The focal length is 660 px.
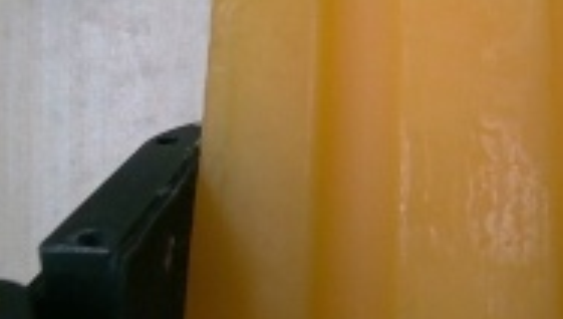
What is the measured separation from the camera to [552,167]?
2.88 inches

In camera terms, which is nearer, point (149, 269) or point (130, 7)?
point (149, 269)

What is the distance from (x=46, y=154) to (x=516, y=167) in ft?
0.499

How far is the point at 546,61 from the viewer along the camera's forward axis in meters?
0.075

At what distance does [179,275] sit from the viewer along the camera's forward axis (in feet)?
0.258

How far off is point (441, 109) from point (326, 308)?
2.6 centimetres

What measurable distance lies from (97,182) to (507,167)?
0.141m

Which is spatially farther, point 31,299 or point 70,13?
point 70,13

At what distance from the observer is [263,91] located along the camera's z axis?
0.080 m

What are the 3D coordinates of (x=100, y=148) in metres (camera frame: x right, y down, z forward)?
(-0.049, -0.003, 0.193)

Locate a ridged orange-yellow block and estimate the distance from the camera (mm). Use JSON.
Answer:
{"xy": [465, 170], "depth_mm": 74}

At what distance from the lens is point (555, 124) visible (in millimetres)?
74

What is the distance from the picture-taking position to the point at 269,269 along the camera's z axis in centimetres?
7.8

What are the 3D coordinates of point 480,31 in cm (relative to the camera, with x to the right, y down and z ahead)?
(2.4, -1.5, 7.6)

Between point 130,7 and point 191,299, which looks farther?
point 130,7

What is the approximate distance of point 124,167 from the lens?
8.4 cm

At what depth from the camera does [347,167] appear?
3.05 inches
